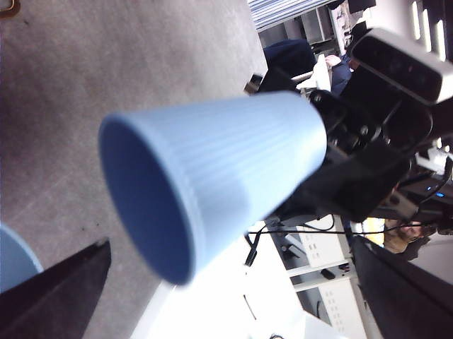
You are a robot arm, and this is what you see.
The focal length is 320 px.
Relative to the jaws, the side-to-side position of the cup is 0.7 centimetres left.
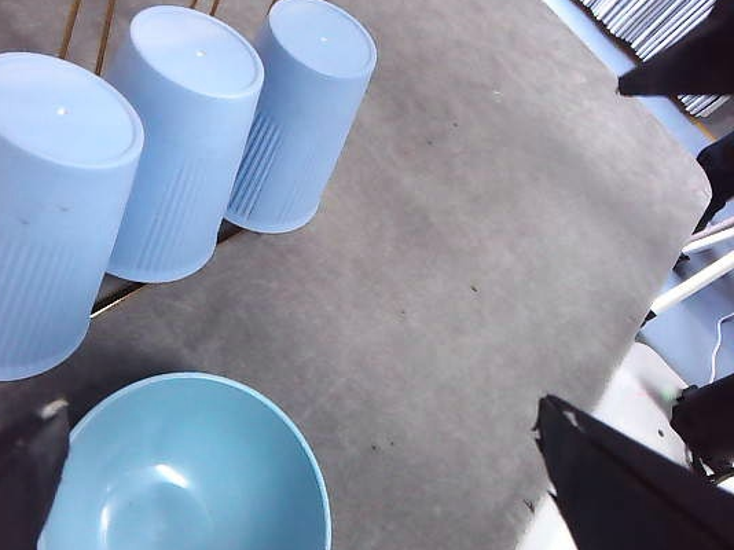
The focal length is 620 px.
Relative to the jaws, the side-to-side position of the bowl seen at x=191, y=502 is 5.4 centimetres left.
